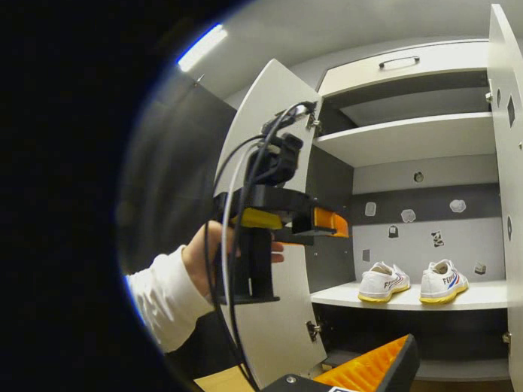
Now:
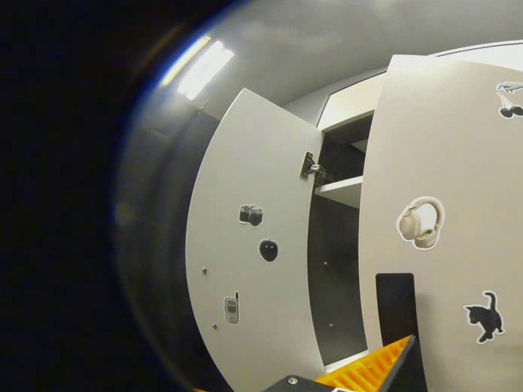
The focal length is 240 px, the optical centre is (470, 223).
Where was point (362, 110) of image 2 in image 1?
[356, 83]
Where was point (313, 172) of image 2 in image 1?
[314, 126]
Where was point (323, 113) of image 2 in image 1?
[322, 82]
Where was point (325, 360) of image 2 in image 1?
[310, 284]
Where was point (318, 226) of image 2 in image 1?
[313, 169]
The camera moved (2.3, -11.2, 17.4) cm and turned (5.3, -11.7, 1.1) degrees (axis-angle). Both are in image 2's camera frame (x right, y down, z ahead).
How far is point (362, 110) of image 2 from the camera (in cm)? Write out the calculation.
Same point in image 1: (356, 83)
Lens distortion: too large to triangulate
Estimated depth ~ 42.1 cm
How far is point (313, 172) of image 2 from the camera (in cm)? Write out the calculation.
Same point in image 1: (314, 126)
Lens distortion: too large to triangulate
Estimated depth ~ 42.4 cm
